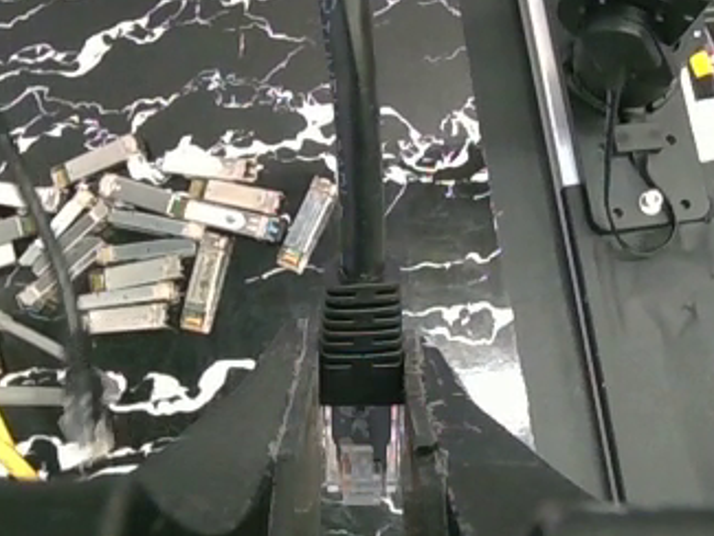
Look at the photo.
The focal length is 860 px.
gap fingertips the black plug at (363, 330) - 26mm
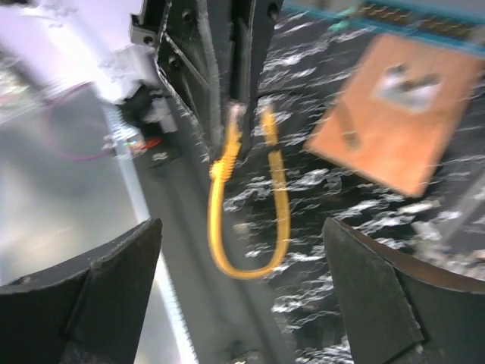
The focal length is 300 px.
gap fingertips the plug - 58mm
